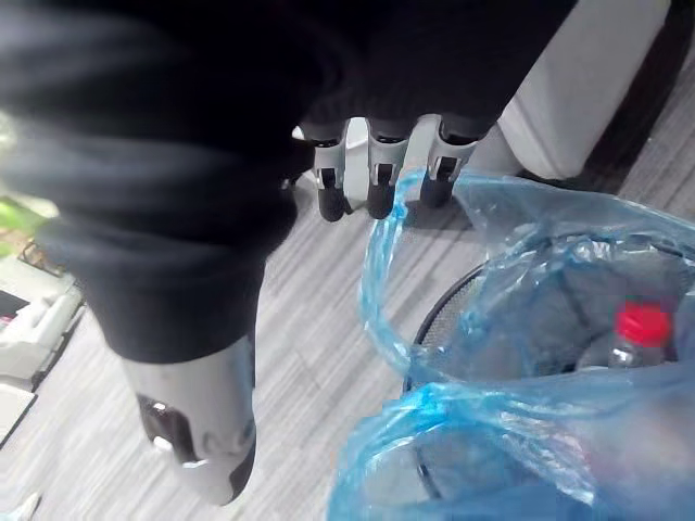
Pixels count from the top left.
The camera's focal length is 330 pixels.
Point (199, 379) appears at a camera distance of 0.061 metres.
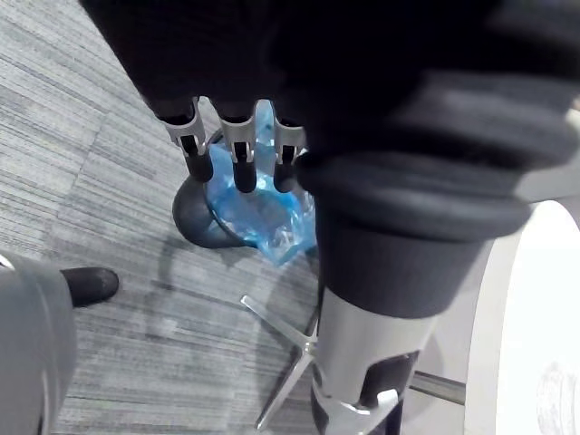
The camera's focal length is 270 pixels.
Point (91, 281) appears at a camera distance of 0.487 metres.
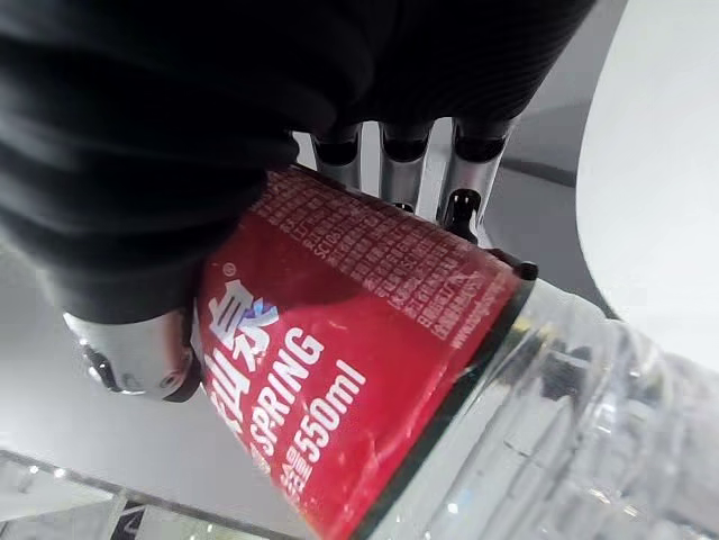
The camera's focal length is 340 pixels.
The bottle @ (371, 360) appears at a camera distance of 0.068 metres.
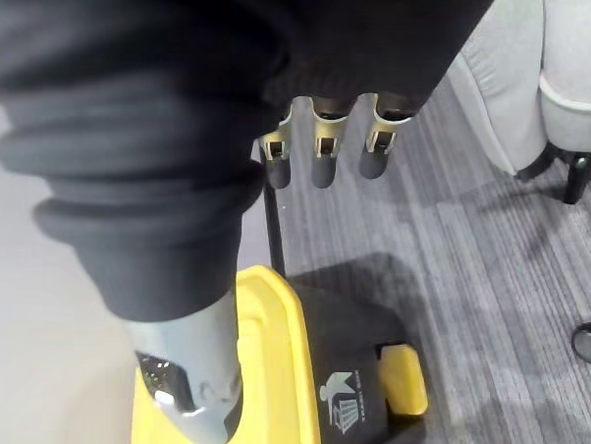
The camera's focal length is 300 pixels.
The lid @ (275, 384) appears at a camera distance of 0.280 metres.
